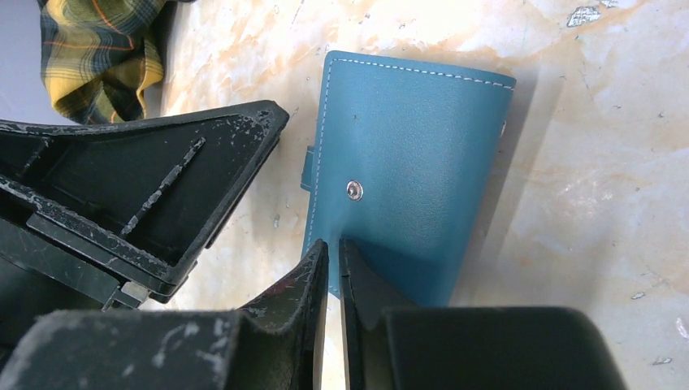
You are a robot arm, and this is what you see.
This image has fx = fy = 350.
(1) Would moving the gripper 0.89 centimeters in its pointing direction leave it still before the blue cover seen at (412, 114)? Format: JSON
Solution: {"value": true}
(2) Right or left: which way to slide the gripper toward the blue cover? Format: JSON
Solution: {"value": "right"}
